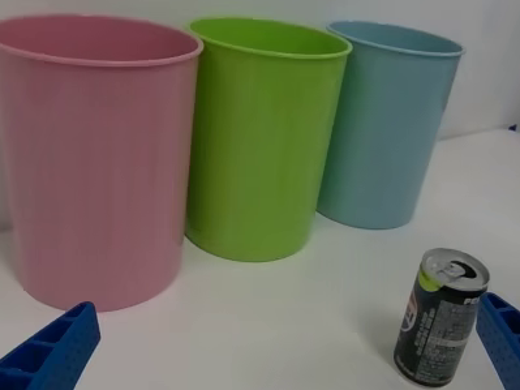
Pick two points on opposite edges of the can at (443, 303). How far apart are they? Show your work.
Physical size ≈ 11.3 cm
Endpoints: (417, 384), (461, 252)
Apparent size = √((461 - 417)² + (384 - 252)²) = 139 px
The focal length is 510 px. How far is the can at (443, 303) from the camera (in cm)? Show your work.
Distance = focal length × physical size / apparent size = 510 × 11.3 / 139 = 41.5 cm
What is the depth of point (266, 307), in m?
0.468
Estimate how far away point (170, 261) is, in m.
0.458
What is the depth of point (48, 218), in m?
0.389
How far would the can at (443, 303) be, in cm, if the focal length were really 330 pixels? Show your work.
Distance = focal length × physical size / apparent size = 330 × 11.3 / 139 = 26.8 cm
